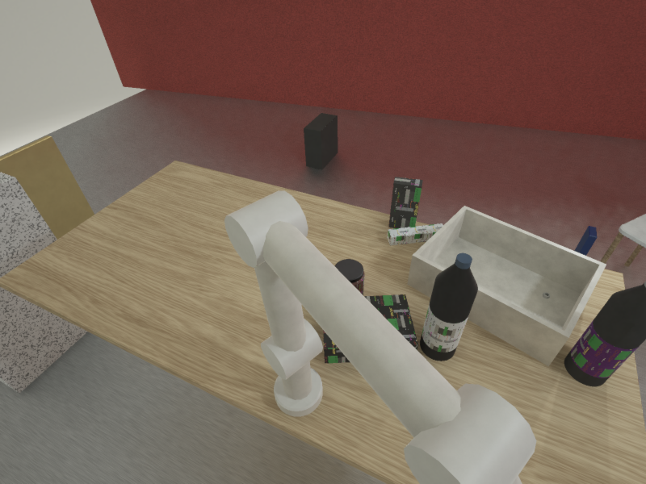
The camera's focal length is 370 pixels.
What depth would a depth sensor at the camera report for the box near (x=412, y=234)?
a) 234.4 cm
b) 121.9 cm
b
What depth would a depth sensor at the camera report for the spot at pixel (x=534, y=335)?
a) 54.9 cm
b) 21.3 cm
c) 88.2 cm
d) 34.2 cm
c
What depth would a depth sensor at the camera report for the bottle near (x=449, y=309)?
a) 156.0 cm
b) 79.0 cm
b
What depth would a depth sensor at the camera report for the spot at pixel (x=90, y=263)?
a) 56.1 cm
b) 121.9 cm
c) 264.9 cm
b
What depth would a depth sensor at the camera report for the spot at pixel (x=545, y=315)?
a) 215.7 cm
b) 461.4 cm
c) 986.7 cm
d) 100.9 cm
d
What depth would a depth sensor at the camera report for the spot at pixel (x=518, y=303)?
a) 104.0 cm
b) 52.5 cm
a
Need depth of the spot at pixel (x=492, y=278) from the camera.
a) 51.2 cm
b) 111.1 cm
b
